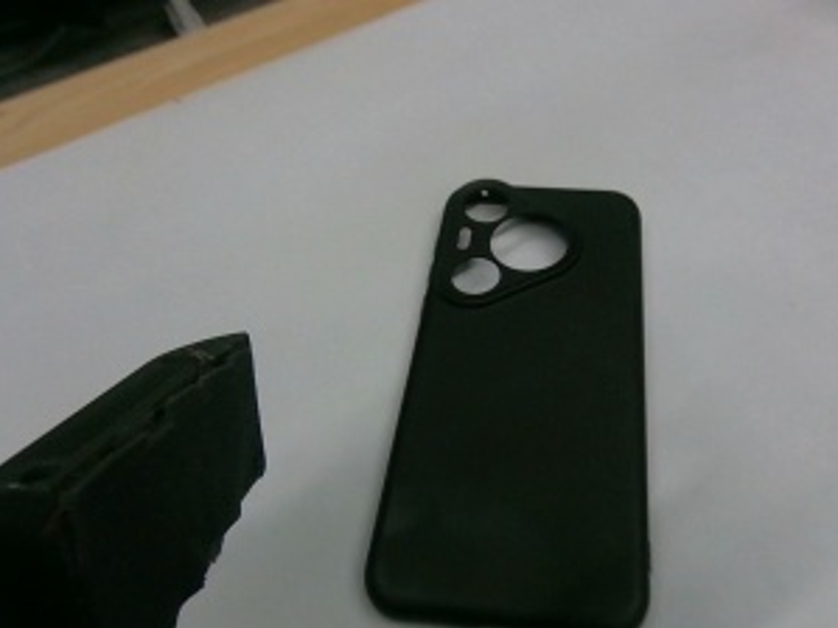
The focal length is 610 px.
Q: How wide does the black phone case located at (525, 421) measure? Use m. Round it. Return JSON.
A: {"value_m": 0.08}
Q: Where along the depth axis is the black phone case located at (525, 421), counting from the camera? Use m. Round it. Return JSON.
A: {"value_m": 0.19}
